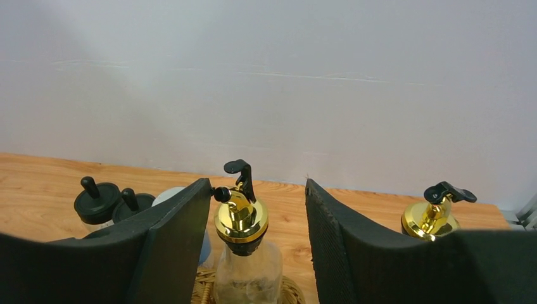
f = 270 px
- How far away does the lid at (97, 199) sit from the point where this was shot?
A. 27.8 centimetres
B. 39.0 centimetres
- B. 39.0 centimetres
- Is the wicker basket at (200, 289) left or right of the robot hand?
A. right
B. left
- B. left
- Am I to the right of the lid at (97, 199), meaning I should slide left?
A. No
B. Yes
- B. Yes
